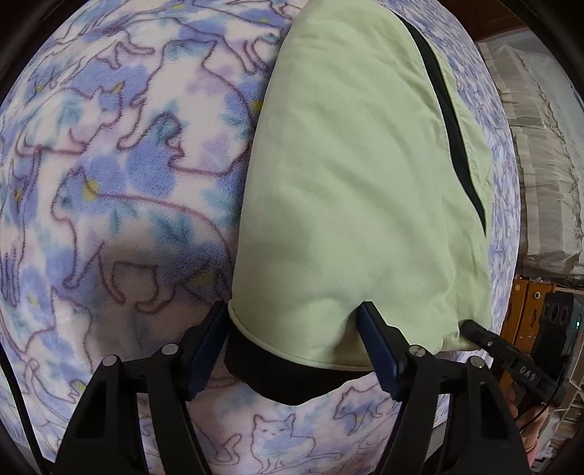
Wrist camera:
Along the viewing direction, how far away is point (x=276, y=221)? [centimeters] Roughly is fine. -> The depth is 11 centimeters.
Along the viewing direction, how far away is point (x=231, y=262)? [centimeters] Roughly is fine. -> The depth is 14 centimeters.
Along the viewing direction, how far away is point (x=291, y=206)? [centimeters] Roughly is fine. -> The depth is 11 centimeters.
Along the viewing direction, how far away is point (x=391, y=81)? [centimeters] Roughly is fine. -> The depth is 13 centimeters.
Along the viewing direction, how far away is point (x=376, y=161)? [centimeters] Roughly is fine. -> The depth is 12 centimeters.
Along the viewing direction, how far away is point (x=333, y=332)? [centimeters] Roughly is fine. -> The depth is 11 centimeters.
